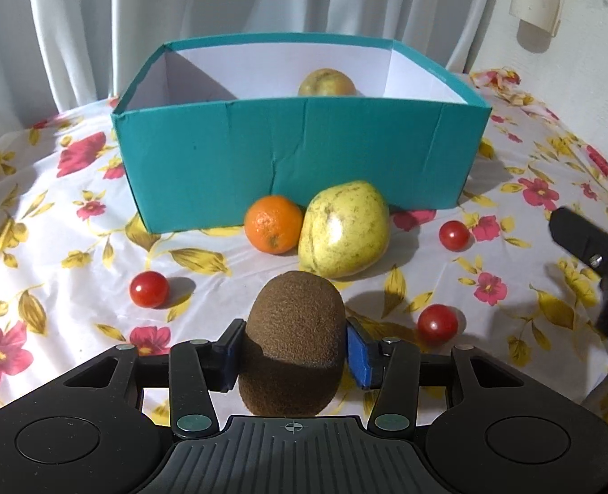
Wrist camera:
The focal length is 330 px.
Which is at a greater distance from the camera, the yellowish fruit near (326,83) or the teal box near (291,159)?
yellowish fruit
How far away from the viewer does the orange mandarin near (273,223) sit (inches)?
8.9
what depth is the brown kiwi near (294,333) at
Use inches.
4.7
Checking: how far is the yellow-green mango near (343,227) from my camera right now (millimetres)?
206
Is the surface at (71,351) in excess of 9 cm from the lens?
Yes.
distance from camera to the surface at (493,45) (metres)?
0.560
